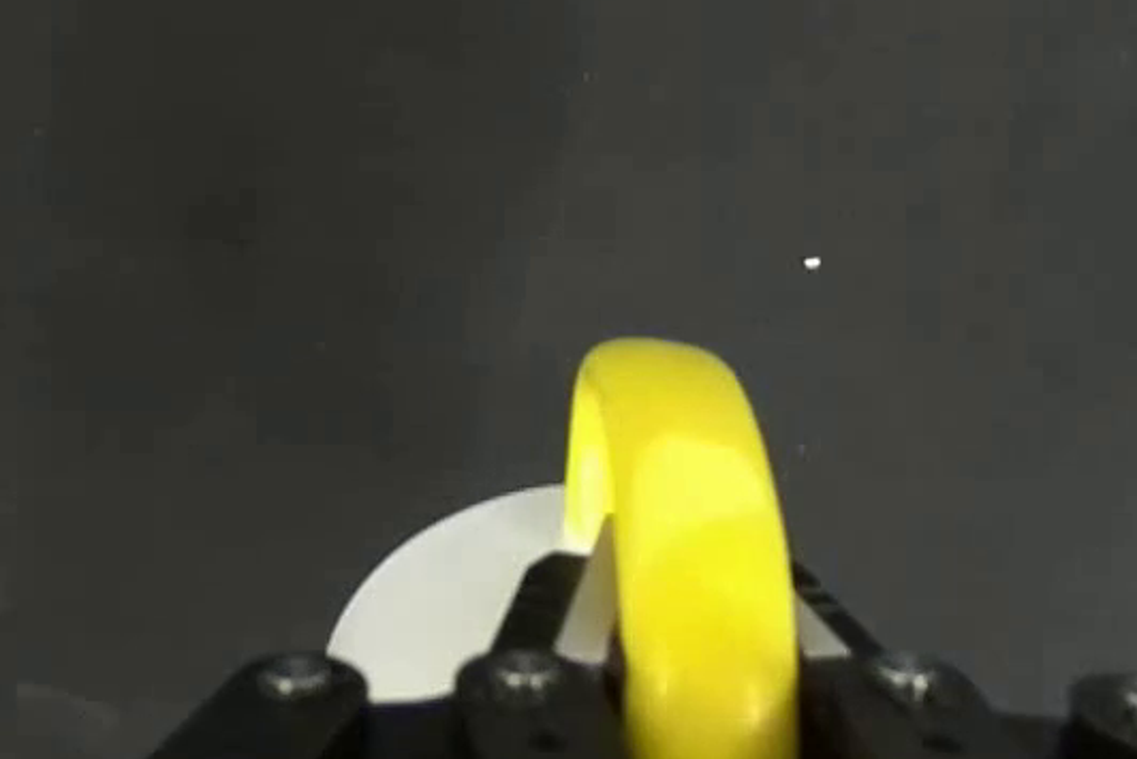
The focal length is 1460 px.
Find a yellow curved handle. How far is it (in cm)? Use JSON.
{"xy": [663, 452], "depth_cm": 14.9}
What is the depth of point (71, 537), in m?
0.320
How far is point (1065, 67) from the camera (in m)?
0.257
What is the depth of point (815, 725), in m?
0.130
